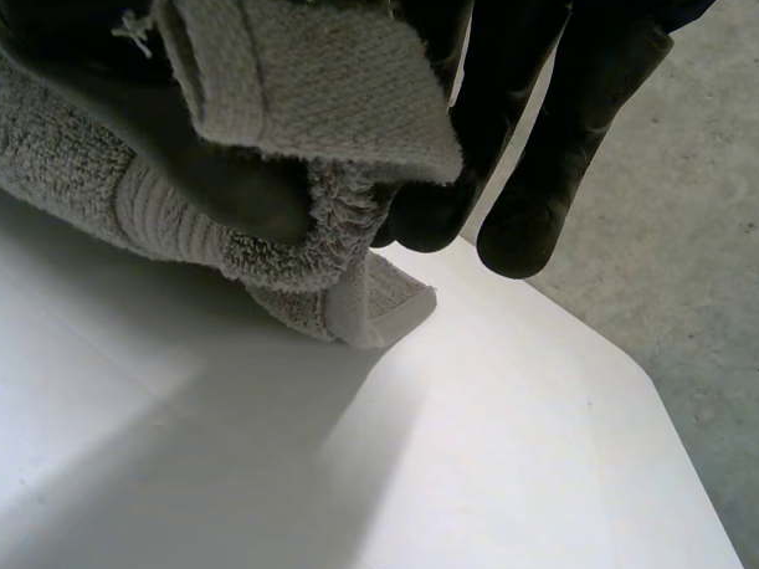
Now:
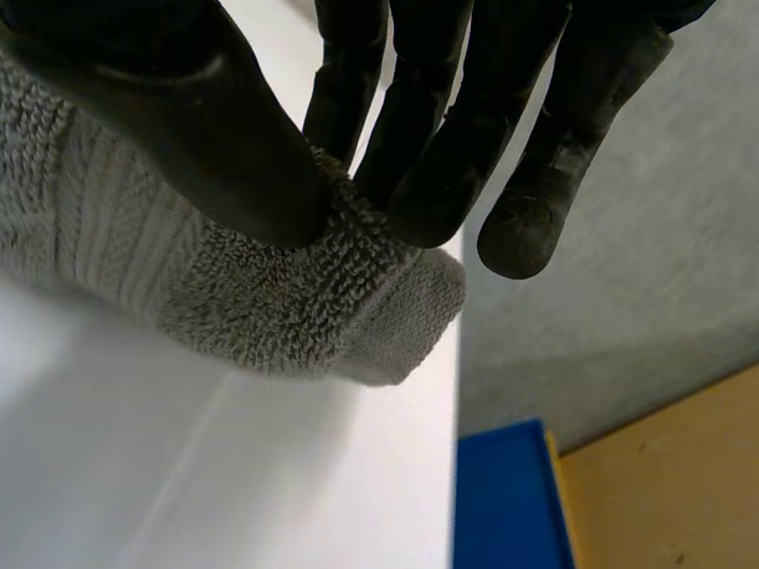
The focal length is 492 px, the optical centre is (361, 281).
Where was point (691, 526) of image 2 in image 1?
out of view
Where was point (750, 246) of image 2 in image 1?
out of view
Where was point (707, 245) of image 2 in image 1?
out of view
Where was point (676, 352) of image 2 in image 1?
out of view
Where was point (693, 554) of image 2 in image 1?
out of view
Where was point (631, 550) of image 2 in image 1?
out of view
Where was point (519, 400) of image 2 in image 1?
out of view
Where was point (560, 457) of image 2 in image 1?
out of view
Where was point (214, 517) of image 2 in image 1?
out of view
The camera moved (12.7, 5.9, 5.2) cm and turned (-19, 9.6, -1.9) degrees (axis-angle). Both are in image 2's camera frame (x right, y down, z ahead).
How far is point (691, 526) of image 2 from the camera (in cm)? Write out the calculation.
In image 1: out of view, so can't triangulate
Depth ≈ 67.9 cm
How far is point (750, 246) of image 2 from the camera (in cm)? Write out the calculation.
In image 1: out of view, so can't triangulate
Depth ≈ 64.8 cm
